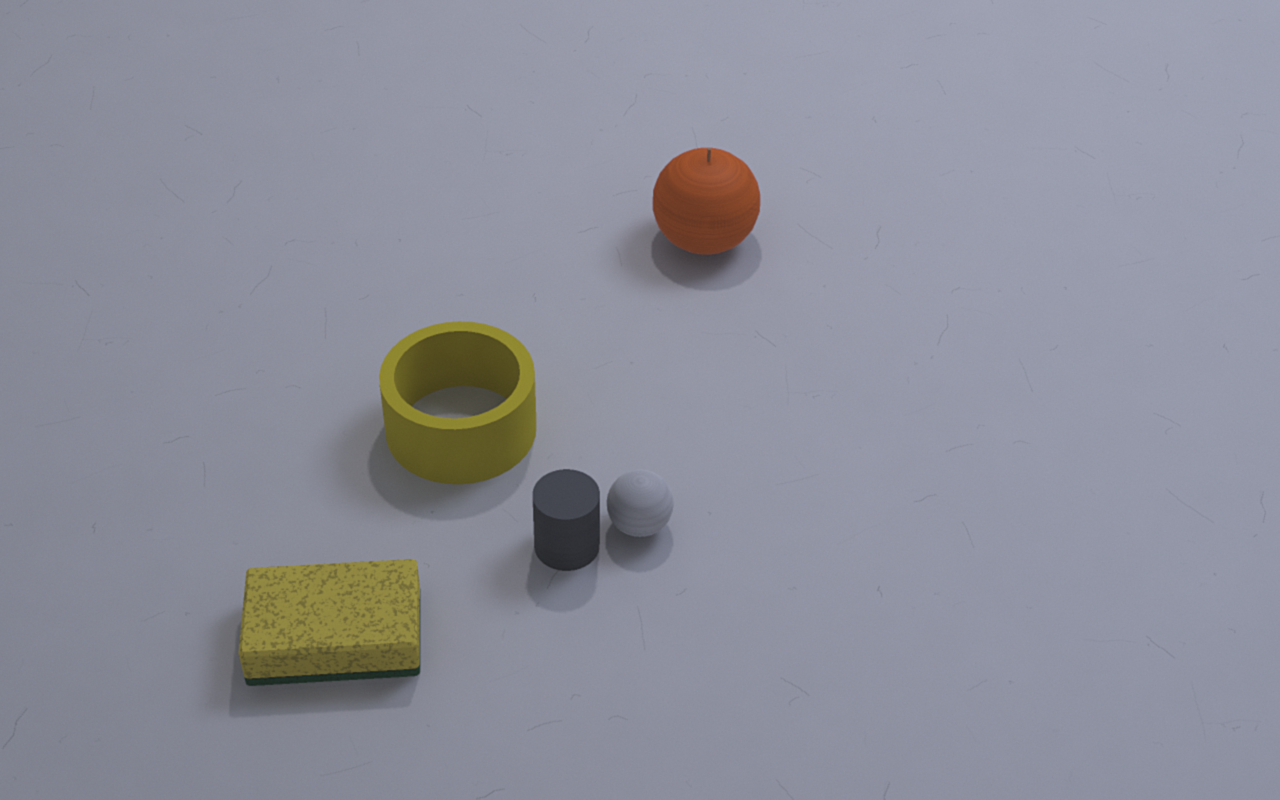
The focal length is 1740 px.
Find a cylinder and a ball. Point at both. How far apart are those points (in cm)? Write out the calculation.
Cylinder: pixel (566, 519), depth ≈ 97.5 cm
Ball: pixel (640, 503), depth ≈ 99.9 cm
Difference across the image ≈ 4.2 cm
Depth difference = 99.9 - 97.5 = 2.4 cm
Total distance = √(difference across the image² + depth difference²) = √(4.2² + 2.4²) = 4.8 cm
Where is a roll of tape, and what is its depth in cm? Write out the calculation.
Position in the image: (458, 366)
Opposite edges: (452, 322), (466, 483)
Size in the image = √((466 - 452)² + (483 - 322)²) = 162 px
Actual size ≈ 10.3 cm
Distance = focal length × actual size / size in the image = 1740 × 10.3 / 162 = 110.6 cm
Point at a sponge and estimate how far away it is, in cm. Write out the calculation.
Position in the image: (331, 622)
Opposite edges: (241, 627), (420, 617)
Size in the image = √((420 - 241)² + (627 - 617)²) = 179 px
Actual size ≈ 9.6 cm
Distance = focal length × actual size / size in the image = 1740 × 9.6 / 179 = 93.3 cm
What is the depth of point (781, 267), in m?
1.201
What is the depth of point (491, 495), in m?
1.047
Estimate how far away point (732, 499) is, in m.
1.048
